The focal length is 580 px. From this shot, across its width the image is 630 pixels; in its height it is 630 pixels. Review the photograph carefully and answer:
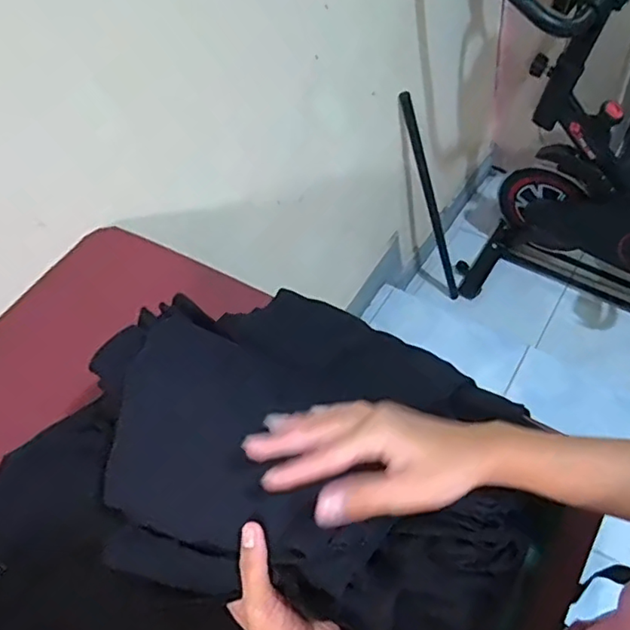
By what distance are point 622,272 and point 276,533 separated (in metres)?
1.435

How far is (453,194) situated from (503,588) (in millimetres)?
1389

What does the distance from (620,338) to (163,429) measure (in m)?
1.412

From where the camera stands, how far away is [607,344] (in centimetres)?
149.1

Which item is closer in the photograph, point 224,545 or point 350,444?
point 350,444

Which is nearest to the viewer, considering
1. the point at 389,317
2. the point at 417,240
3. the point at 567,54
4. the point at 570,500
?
the point at 570,500

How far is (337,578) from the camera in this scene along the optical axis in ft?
1.202

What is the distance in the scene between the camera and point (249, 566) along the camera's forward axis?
14.59 inches

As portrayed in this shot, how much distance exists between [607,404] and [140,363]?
1.098 m

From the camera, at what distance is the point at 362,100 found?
3.711ft

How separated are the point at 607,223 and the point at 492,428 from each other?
124.0cm

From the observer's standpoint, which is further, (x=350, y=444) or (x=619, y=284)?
(x=619, y=284)

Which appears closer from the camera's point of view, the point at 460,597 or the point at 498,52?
the point at 460,597

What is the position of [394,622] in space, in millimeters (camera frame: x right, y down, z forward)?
(54, 206, 377)

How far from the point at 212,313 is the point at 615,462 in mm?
470

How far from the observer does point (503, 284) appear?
162.3 cm

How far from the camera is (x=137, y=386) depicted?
1.472 feet

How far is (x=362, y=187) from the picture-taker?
1.228m

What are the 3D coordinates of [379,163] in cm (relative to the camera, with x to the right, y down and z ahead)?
(14.4, -32.3, 124.4)

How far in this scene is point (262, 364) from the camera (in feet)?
1.543

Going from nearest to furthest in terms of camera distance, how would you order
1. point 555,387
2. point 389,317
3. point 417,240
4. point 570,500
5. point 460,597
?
point 570,500, point 460,597, point 555,387, point 389,317, point 417,240

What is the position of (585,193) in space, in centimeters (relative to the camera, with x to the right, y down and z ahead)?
(66.3, -30.1, 132.1)

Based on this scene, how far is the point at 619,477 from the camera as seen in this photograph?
32.3cm
